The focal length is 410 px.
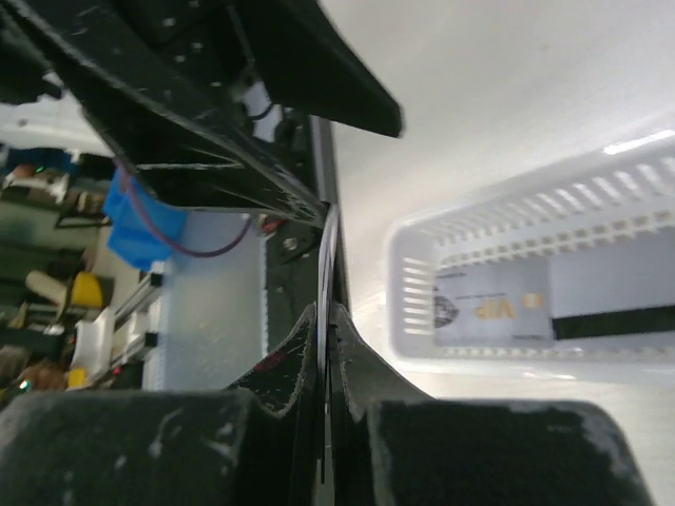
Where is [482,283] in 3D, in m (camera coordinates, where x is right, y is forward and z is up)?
(0.097, 0.277, -0.018)

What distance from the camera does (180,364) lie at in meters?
0.678

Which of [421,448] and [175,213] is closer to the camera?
[421,448]

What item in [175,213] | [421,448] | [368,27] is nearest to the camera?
[421,448]

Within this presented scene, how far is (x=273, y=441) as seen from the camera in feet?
0.129

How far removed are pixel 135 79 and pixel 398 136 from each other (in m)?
0.102

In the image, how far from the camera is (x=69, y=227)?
12.705 feet

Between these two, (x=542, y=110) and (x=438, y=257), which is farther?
(x=438, y=257)

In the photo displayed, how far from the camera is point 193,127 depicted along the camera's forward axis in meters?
0.134

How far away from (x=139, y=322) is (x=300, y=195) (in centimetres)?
82.7

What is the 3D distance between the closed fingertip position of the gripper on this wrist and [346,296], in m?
0.240

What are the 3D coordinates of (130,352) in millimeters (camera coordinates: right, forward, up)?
(-417, 827, -194)

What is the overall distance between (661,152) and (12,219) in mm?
4757

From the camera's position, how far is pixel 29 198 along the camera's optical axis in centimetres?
374.5

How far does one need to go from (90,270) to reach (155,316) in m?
4.099

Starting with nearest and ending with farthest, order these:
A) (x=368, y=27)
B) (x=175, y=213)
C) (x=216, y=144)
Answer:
1. (x=216, y=144)
2. (x=368, y=27)
3. (x=175, y=213)

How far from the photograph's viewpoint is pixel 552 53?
0.887 ft

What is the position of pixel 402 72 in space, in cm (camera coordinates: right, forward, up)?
(6.1, 38.6, 17.3)

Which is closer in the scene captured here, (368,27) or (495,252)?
(495,252)

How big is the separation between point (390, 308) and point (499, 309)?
0.072m

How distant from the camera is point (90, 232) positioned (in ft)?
13.756

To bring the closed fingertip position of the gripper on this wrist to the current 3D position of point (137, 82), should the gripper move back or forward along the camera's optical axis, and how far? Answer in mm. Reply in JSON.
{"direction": "back", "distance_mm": 22}

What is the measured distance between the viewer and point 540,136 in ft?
0.875

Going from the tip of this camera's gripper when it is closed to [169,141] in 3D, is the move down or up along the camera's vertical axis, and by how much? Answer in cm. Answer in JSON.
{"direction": "up", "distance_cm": 6.5}

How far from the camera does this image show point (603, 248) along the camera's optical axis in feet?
0.726

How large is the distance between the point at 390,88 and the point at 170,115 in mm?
306

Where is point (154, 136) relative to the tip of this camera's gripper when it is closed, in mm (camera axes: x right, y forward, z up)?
(-68, 13, 67)
